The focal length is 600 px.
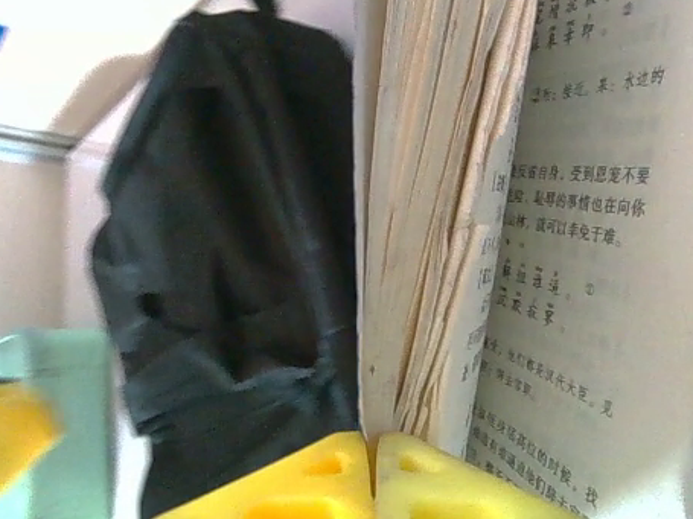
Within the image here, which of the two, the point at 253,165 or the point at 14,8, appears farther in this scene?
the point at 14,8

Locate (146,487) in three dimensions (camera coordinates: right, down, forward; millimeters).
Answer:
(-155, 178, 471)

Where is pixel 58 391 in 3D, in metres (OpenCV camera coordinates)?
(-0.307, 0.141, 0.645)

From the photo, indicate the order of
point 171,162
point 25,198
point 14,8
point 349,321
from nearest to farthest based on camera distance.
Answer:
point 349,321 → point 171,162 → point 14,8 → point 25,198

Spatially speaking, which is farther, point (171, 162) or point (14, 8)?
point (14, 8)

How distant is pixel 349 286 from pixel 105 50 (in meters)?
0.535

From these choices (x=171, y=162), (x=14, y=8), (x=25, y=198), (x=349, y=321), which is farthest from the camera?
(x=25, y=198)

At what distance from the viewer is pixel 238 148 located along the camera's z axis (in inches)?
13.61

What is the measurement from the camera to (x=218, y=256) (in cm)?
36.2

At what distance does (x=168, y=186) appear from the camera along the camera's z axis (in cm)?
39.1

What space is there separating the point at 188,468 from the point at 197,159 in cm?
22.2

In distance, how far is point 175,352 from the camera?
14.88 inches

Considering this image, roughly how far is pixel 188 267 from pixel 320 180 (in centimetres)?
12.1

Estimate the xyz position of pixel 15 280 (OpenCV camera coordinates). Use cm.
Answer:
(-45.9, 2.9, 83.9)

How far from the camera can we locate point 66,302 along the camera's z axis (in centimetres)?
83.8

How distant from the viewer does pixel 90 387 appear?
66.7cm

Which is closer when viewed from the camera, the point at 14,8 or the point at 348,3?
the point at 348,3

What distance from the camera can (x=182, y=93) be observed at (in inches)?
14.47

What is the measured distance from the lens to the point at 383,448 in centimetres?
8.4

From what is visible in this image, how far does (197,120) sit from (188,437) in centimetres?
22.5

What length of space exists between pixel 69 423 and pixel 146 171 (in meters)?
0.367

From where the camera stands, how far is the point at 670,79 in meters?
0.145

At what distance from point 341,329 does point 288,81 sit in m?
0.145
